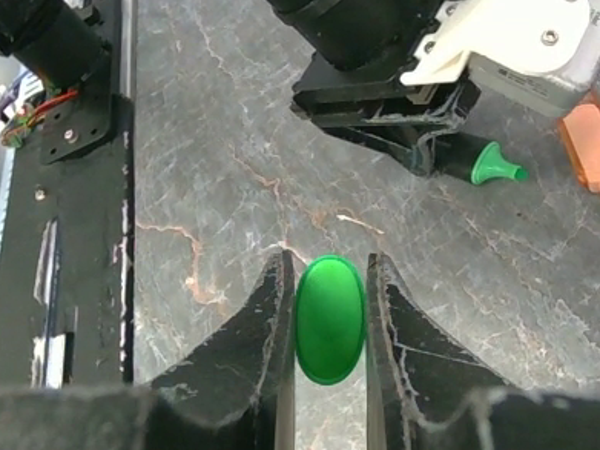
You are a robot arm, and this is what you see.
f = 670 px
Measured from the camera, the closer of the surface at (516,332) and the surface at (401,11) is the surface at (401,11).
Measured from the camera, the closer of the surface at (490,304) and the surface at (151,17) is the surface at (490,304).
Measured from the camera, the closer of the surface at (103,238) and the surface at (482,309) is the surface at (482,309).
